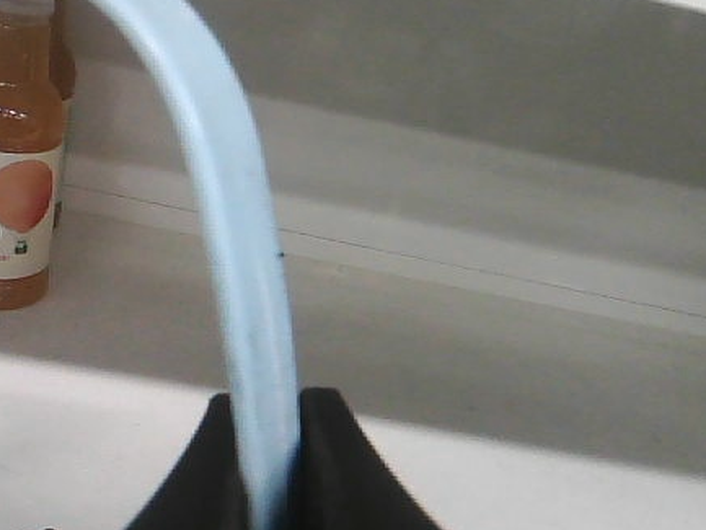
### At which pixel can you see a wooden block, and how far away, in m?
not in view

### Camera-to-white shelf at pixel (460, 326) range (m)?
0.630

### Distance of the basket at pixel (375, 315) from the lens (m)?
not in frame

